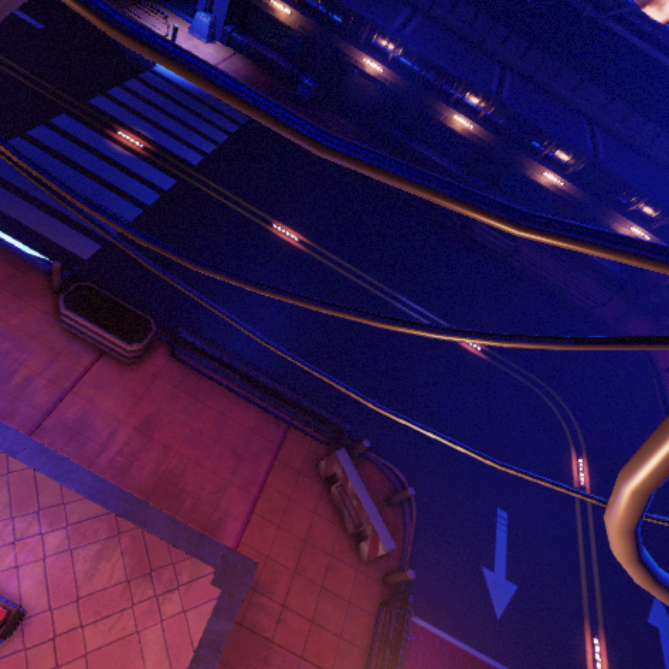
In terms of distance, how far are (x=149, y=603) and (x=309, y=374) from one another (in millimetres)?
6963

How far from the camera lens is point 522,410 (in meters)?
16.9

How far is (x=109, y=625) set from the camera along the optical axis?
26.4 feet

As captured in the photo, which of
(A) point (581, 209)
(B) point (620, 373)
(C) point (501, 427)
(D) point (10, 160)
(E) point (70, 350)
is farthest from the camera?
(A) point (581, 209)

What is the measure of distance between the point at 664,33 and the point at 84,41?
22057 millimetres

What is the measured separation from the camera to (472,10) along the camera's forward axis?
1904 centimetres

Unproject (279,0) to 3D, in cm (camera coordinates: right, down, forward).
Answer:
(-254, -1530, 2032)

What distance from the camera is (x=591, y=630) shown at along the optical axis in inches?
516

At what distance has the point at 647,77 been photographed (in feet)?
62.7

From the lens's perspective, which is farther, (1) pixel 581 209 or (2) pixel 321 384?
(1) pixel 581 209

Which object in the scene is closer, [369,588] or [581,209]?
[369,588]

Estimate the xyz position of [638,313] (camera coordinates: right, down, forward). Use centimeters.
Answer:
(1559, -110, 2509)

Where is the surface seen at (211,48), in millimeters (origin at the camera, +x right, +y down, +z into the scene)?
(-6054, -14035, 21508)

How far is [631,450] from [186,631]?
17.2m

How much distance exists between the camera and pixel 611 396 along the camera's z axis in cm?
1999

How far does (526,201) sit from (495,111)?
17.2 feet

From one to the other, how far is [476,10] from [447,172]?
22.8 feet

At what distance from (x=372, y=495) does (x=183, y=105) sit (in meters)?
16.7

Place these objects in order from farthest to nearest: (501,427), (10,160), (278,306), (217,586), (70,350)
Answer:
(501,427), (278,306), (70,350), (217,586), (10,160)

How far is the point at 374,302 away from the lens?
16.6 meters

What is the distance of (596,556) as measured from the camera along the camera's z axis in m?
14.7

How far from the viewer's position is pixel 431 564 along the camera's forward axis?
12.0m

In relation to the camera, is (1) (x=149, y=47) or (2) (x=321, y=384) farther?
(2) (x=321, y=384)
